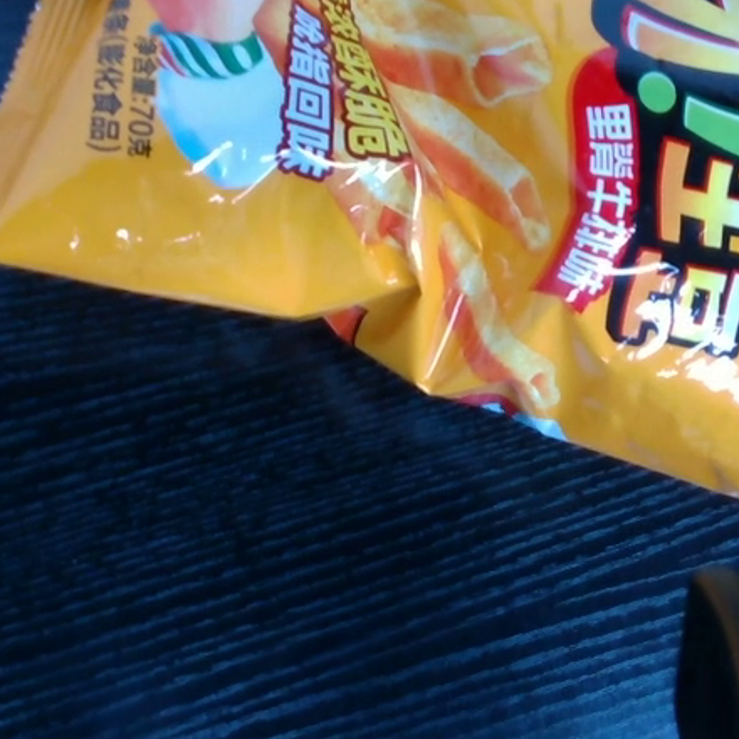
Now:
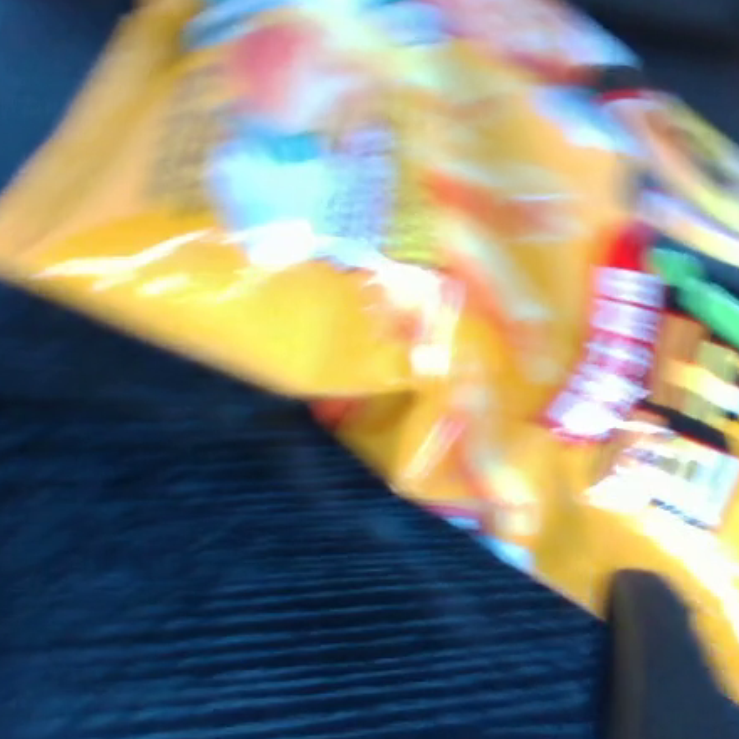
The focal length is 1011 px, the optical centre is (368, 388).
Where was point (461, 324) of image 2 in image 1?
[445, 207]
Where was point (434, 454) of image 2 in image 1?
[444, 347]
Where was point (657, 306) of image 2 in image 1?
[641, 139]
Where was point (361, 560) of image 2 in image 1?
[403, 467]
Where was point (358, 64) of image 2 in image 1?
out of view
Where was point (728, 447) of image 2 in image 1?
[737, 266]
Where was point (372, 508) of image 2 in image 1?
[406, 412]
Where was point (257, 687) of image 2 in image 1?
[329, 611]
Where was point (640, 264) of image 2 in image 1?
[614, 100]
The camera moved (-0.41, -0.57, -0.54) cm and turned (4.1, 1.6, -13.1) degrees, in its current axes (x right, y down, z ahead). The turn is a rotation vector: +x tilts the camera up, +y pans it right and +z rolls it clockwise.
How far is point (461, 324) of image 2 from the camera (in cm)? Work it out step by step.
Same point in image 1: (445, 207)
Lens distortion: small
With the camera's turn undone = (445, 207) rotated by (-4.1, -1.6, 13.1) degrees = (447, 299)
Shift in y = 299 - 324 = -25 px
Pixels from centre = 299 - 388 = -89 px
Depth = (focal length * move down - pixels from centre * move ahead) / shift = (1011 * (-0.57) - (-89) * (-0.54)) / (-25) = (-576.27 - 48.06) / (-25) = -624.33 / (-25) = 25.0 cm
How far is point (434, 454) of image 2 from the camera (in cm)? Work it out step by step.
Same point in image 1: (444, 347)
Lens distortion: small
With the camera's turn undone = (444, 347) rotated by (-4.1, -1.6, 13.1) degrees = (415, 434)
Shift in y = 434 - 454 = -20 px
Pixels from centre = 434 - 388 = 46 px
Depth = (focal length * move down - pixels from centre * move ahead) / shift = (1011 * (-0.57) - 46 * (-0.54)) / (-20) = (-576.27 - (-24.84)) / (-20) = -551.43 / (-20) = 27.6 cm
